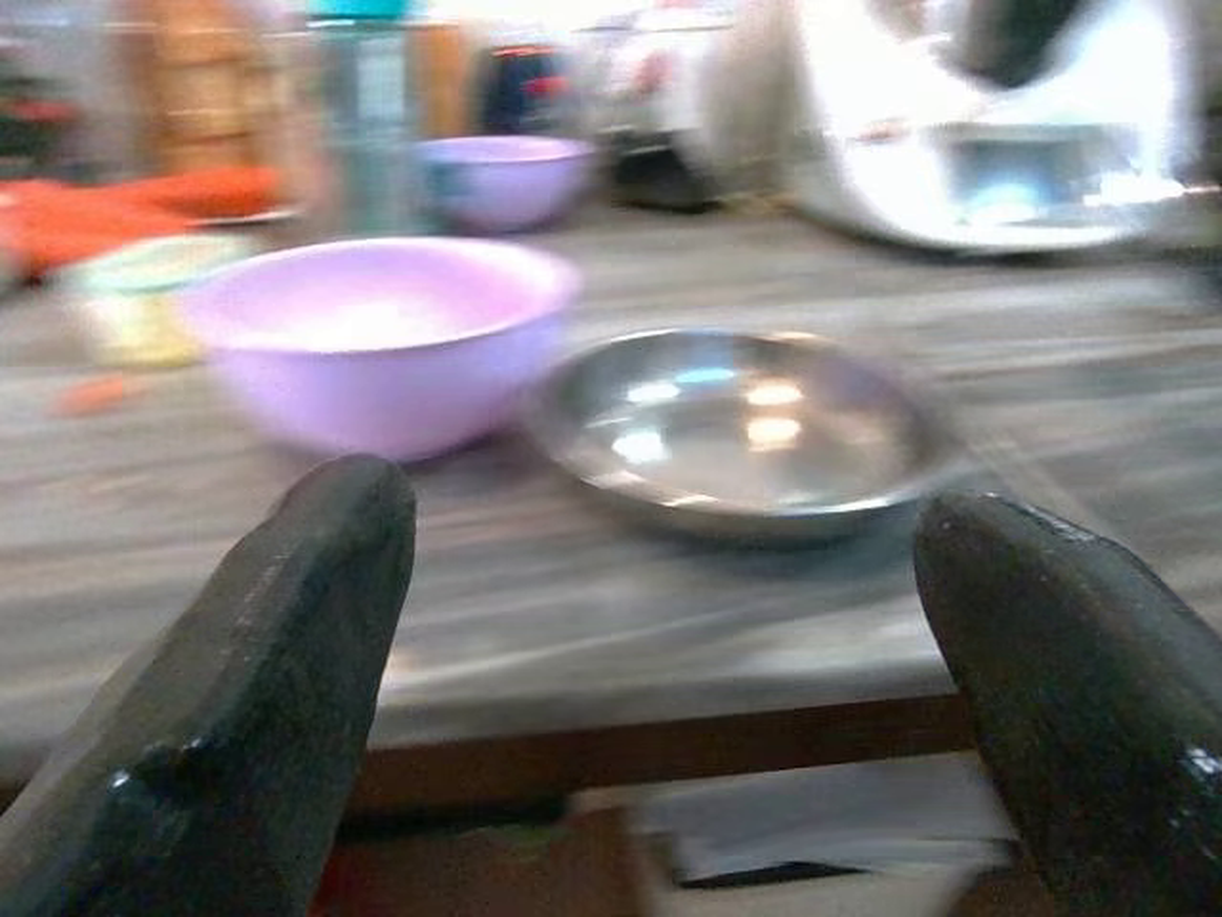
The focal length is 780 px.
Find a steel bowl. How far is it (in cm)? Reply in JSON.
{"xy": [722, 434], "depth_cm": 32.4}
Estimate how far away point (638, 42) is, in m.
0.728
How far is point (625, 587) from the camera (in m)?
0.246
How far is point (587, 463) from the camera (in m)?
0.256
